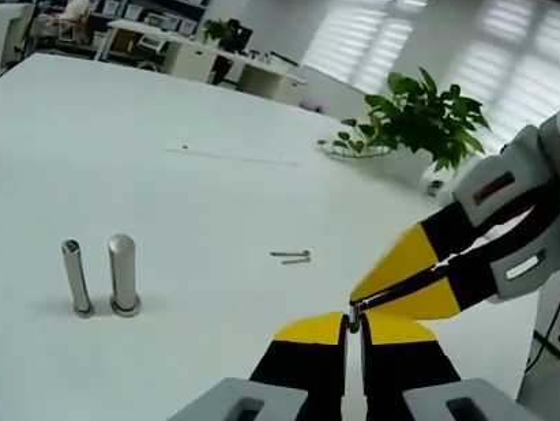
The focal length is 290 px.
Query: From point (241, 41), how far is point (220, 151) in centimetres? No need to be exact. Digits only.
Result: 350
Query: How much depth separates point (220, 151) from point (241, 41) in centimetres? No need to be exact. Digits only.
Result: 279
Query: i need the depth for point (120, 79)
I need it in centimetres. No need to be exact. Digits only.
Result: 66
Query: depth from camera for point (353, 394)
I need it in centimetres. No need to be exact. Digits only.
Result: 20
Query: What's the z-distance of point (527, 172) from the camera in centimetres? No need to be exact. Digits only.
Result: 10
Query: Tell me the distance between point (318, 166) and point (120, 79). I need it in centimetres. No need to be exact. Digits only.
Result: 61
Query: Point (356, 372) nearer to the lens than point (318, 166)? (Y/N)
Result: Y
